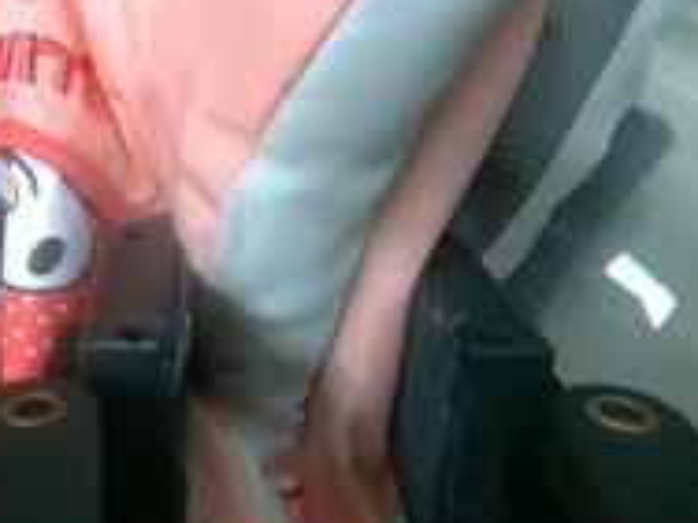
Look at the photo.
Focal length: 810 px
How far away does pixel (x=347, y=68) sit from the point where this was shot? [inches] 2.9
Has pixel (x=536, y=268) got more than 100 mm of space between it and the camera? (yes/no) Yes
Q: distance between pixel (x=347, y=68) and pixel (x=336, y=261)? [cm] 2.1
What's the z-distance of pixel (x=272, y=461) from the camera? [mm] 96
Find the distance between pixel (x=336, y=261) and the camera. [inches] 3.4
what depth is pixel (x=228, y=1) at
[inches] 3.0
